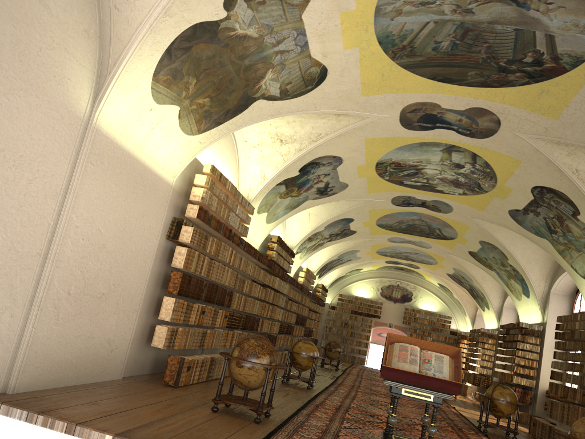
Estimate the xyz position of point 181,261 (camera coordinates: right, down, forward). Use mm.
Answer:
(-2378, 682, 10838)

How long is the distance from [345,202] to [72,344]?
1414cm

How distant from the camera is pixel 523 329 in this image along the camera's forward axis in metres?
20.3

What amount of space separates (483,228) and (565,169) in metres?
7.83

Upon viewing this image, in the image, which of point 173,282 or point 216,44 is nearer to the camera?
point 216,44

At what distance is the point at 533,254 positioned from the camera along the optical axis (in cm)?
2006

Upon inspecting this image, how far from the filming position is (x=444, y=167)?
1588cm

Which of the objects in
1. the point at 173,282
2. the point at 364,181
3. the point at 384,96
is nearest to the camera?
the point at 173,282

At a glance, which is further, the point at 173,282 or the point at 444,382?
the point at 173,282

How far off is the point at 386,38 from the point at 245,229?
6855 mm

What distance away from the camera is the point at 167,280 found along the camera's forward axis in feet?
37.7

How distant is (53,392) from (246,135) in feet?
27.9

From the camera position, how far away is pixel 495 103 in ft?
37.1

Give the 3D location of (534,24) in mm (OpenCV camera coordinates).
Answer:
(4065, -3439, 8511)

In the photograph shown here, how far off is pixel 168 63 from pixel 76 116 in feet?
5.86

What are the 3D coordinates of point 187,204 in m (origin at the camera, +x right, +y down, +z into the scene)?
(-2.46, -0.58, 11.83)

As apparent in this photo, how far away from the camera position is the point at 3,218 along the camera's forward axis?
6426mm

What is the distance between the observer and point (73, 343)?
8229 mm

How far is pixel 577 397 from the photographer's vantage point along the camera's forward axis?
13576 mm

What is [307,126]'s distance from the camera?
13.5 metres

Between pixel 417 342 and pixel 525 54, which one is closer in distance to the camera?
pixel 417 342

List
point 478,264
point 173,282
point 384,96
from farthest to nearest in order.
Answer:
1. point 478,264
2. point 384,96
3. point 173,282

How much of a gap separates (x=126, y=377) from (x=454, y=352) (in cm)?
643
